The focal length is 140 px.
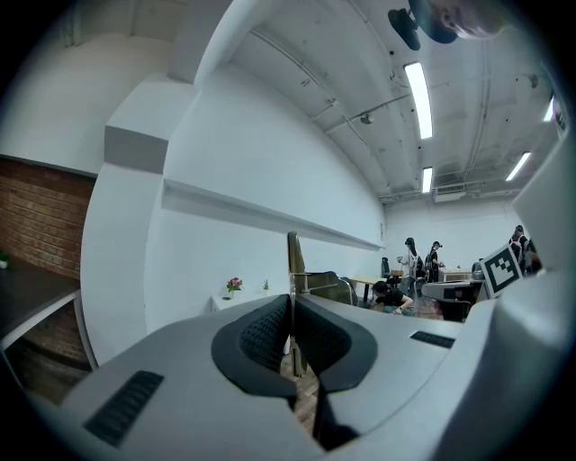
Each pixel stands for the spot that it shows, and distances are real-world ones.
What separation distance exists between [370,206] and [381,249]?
2.059 m

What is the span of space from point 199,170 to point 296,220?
40.10 inches

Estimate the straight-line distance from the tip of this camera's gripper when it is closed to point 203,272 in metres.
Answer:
1.034

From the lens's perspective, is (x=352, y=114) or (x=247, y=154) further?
(x=352, y=114)

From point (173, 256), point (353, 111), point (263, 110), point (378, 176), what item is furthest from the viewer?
point (378, 176)

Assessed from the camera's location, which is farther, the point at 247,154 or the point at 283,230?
the point at 283,230

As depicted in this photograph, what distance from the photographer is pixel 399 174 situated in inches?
127.03

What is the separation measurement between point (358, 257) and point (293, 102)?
3167 mm

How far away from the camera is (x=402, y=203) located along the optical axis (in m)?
4.359

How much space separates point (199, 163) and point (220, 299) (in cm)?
96.4

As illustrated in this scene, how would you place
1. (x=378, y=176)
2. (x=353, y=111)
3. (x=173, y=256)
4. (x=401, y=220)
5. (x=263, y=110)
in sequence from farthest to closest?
1. (x=401, y=220)
2. (x=378, y=176)
3. (x=353, y=111)
4. (x=263, y=110)
5. (x=173, y=256)

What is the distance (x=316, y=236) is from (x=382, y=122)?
2.504 meters

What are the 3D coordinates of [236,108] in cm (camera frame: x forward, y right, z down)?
(96.3, -48.9, -111.3)

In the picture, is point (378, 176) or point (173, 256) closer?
point (173, 256)

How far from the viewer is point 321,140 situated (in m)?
1.932

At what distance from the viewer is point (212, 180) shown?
32.89 inches

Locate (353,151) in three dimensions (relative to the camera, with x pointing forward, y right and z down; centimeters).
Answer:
(253.5, 137.0, -166.1)

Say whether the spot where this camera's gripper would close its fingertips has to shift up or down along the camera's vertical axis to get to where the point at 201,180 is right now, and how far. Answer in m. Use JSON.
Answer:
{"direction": "up", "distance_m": 0.375}

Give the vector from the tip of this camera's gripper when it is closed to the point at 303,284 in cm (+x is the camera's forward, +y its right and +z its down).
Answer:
(0.2, 0.4, -0.6)

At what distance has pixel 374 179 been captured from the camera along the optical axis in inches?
135.13

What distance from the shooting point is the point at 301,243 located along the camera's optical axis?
1.600 metres

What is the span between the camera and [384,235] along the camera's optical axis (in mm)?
4433

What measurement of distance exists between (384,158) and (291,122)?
8.902ft

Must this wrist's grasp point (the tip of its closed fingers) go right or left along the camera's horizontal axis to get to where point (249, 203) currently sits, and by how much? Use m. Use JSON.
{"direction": "left", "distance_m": 0.317}

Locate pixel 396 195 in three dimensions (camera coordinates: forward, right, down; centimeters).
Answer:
(400.4, 377.1, -117.1)

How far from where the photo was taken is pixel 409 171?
9.849ft

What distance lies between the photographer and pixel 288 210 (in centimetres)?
128.4
